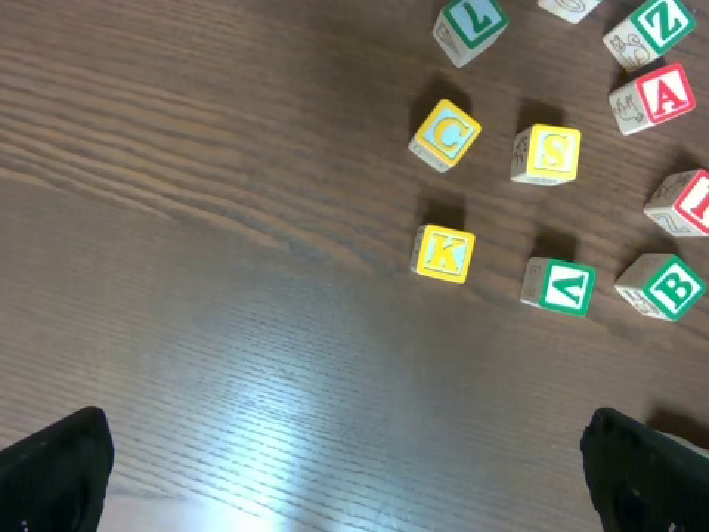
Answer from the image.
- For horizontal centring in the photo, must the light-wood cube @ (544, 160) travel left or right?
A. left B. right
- A
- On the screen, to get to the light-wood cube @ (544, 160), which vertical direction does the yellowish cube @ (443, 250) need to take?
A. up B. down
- A
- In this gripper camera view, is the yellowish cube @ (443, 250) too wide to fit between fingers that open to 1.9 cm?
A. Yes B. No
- A
